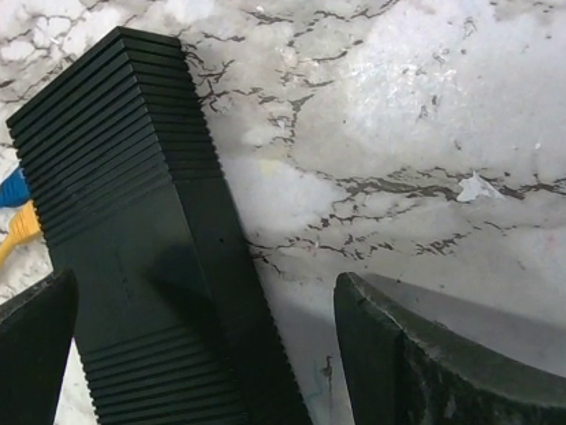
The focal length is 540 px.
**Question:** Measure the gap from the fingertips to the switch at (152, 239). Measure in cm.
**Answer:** roughly 2.2 cm

